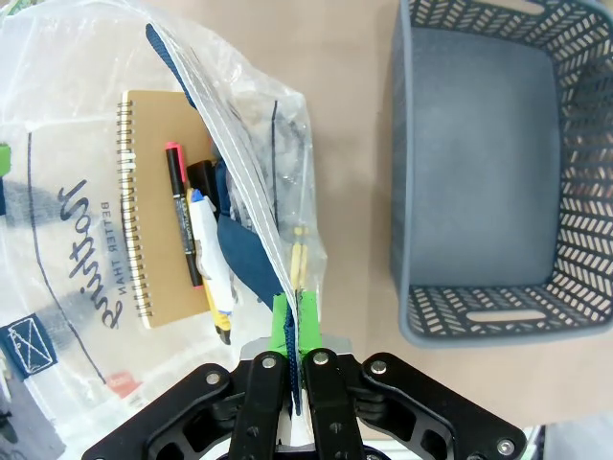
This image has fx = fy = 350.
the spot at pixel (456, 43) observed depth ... 317 millimeters
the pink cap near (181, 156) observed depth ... 276 millimeters
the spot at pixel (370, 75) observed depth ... 332 millimeters
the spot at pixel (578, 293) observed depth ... 280 millimeters
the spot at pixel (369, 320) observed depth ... 371 millimeters
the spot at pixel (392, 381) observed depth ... 92 millimeters
